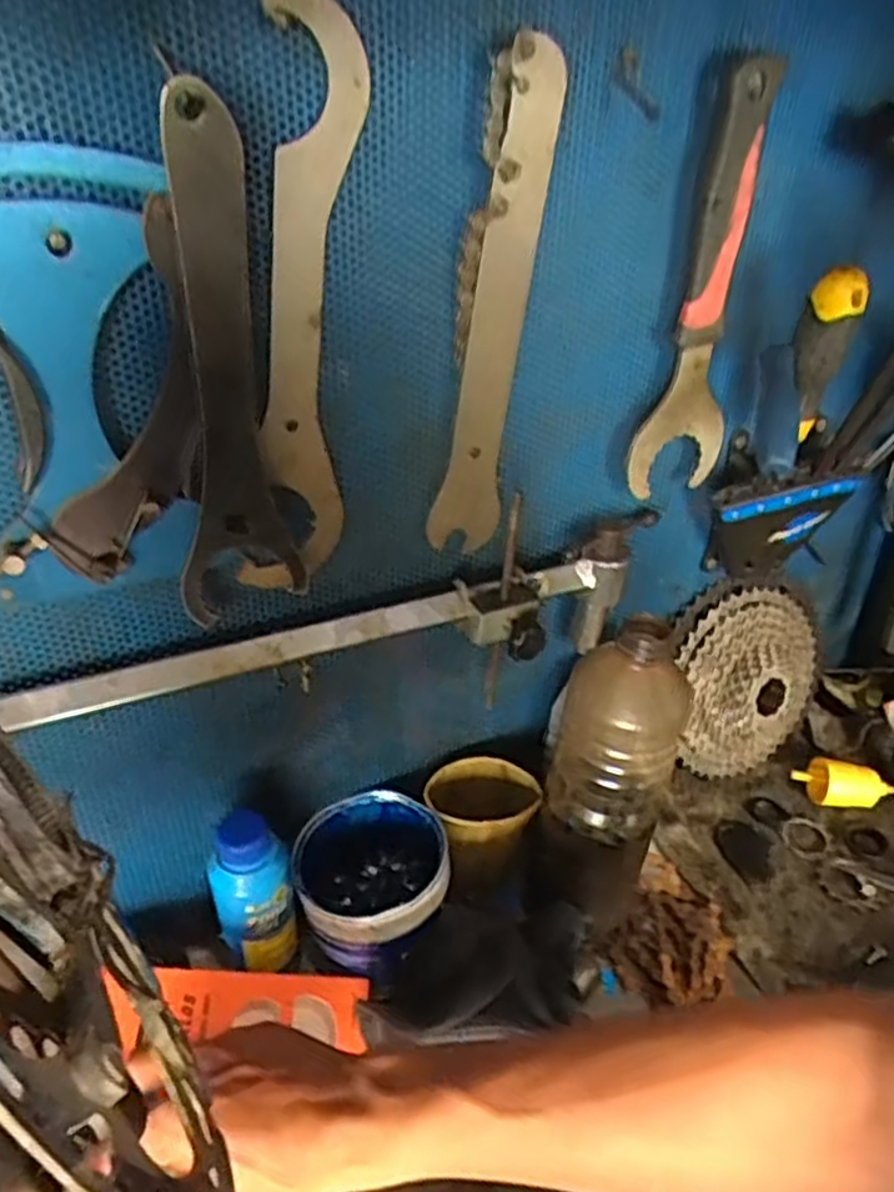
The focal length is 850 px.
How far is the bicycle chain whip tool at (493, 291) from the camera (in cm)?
45.7
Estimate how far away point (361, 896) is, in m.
0.544
